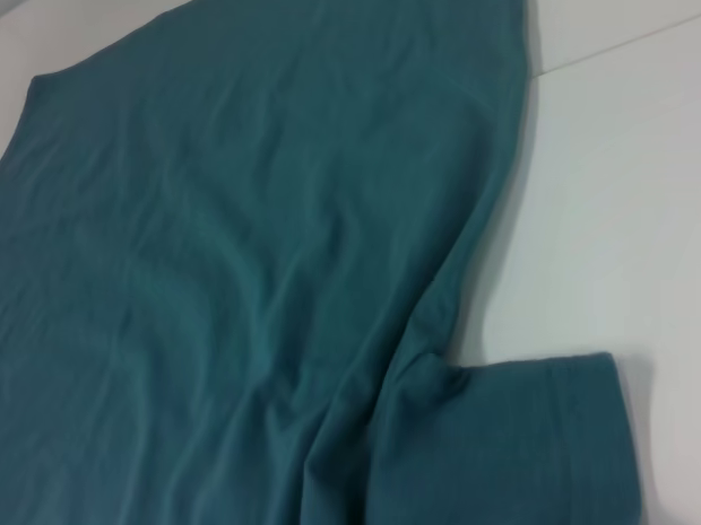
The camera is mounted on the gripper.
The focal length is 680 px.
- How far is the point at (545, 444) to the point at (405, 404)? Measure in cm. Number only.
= 5.8
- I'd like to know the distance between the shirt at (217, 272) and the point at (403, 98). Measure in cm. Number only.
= 14.4
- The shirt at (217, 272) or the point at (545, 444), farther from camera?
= shirt at (217, 272)
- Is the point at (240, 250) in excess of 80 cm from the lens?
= Nope.
